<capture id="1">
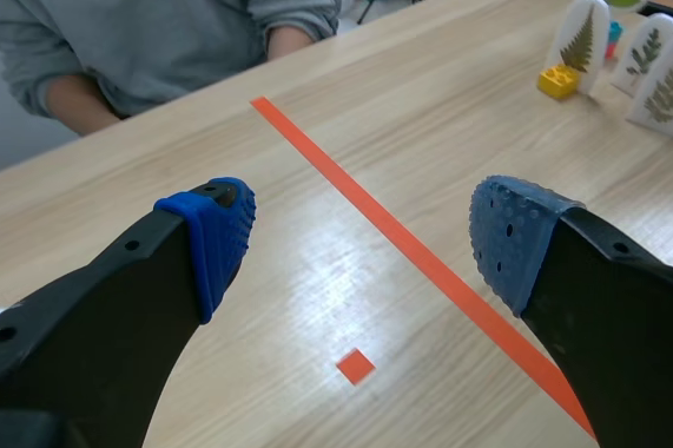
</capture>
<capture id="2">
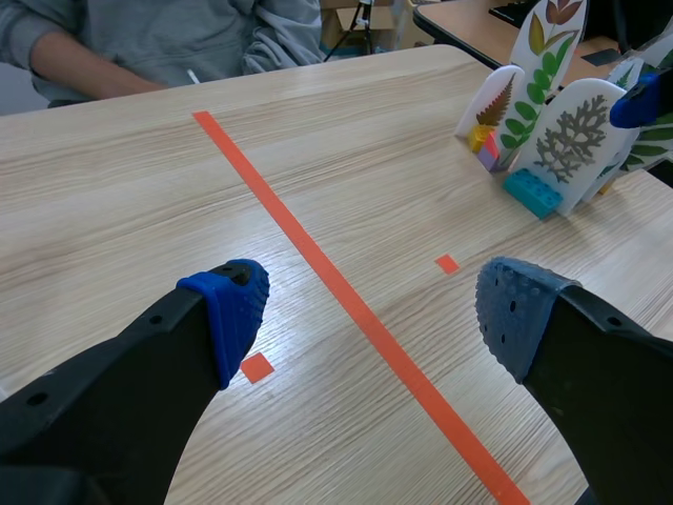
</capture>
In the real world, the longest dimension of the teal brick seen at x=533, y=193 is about 7 cm.
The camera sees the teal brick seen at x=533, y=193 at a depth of 50 cm.
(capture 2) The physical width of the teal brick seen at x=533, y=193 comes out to 4 cm.
